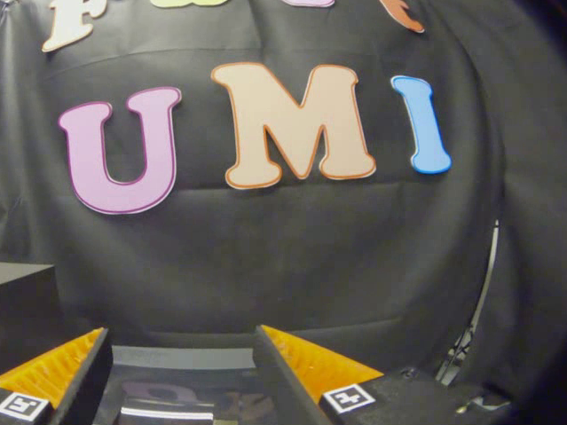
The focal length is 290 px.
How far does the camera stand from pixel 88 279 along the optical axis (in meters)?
0.416

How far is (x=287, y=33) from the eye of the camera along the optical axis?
0.446 m

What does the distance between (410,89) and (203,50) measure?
15.90 inches

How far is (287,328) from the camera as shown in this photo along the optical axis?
0.482 metres

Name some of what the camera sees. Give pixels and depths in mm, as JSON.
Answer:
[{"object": "black cloth wall", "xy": [275, 266], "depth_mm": 469}]

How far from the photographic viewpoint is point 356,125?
0.465m

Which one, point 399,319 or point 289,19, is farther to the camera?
point 399,319

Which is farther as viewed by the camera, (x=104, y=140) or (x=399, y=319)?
(x=399, y=319)

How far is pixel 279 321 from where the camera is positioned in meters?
0.478

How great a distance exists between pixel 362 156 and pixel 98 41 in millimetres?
555

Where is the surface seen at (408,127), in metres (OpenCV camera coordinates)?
(0.255, -0.179, 0.506)

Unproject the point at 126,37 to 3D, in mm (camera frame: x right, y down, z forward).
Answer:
(-260, -391, 398)

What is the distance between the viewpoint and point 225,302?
458mm

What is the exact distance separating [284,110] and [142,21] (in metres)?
0.351

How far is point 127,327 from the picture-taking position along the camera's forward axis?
16.87 inches

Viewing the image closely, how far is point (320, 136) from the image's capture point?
45.6cm

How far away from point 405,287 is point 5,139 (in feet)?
2.881

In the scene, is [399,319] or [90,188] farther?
[399,319]
